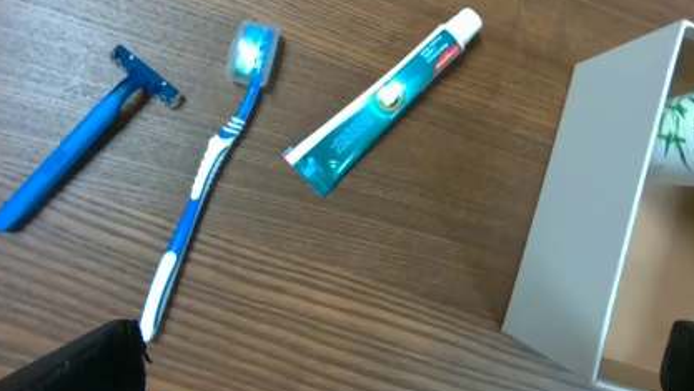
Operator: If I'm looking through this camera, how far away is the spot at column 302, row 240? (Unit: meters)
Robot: 0.324 m or so.
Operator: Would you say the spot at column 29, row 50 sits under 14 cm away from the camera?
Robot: no
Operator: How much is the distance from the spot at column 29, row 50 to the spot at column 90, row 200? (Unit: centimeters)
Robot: Just about 8.7 cm.
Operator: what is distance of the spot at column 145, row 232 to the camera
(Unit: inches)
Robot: Looks like 12.3 in.
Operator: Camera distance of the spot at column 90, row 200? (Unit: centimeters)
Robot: Roughly 30.9 cm from the viewpoint.
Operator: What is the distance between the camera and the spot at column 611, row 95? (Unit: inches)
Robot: I'd estimate 11.4 in.
